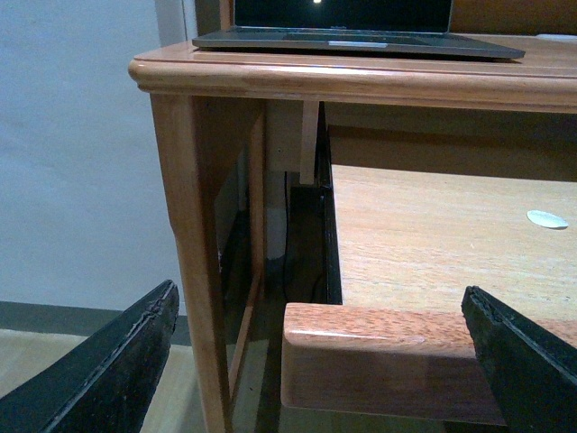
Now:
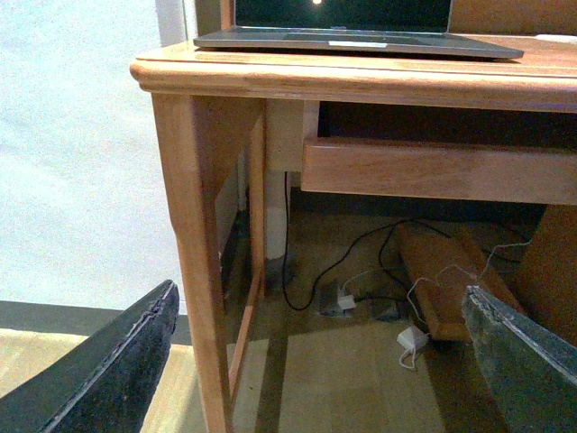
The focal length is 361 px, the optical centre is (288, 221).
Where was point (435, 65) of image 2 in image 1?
[436, 65]
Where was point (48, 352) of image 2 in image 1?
[47, 352]
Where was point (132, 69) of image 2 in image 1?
[131, 70]
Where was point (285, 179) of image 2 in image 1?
[285, 179]
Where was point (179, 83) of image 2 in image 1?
[178, 83]
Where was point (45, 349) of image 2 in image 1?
[44, 350]
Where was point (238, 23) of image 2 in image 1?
[237, 23]
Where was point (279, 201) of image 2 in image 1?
[279, 201]
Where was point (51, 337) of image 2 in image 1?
[51, 338]
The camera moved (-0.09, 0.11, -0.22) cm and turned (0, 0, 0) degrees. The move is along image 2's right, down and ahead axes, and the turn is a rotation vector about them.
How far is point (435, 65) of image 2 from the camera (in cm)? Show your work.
Match in image 1: (436, 65)
Lens distortion: small
Without the rotation = (436, 65) rotated by (0, 0, 0) degrees = (436, 65)
Disparity in x = 436 - 435 = 1 px, too small to triangulate
Depth ~ 30.0 cm
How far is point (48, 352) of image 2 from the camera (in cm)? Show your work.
Match in image 1: (47, 352)
Lens distortion: small
Without the rotation = (47, 352) rotated by (0, 0, 0) degrees = (47, 352)
Disparity in x = 47 - 48 = -1 px, too small to triangulate
Depth ~ 88.9 cm
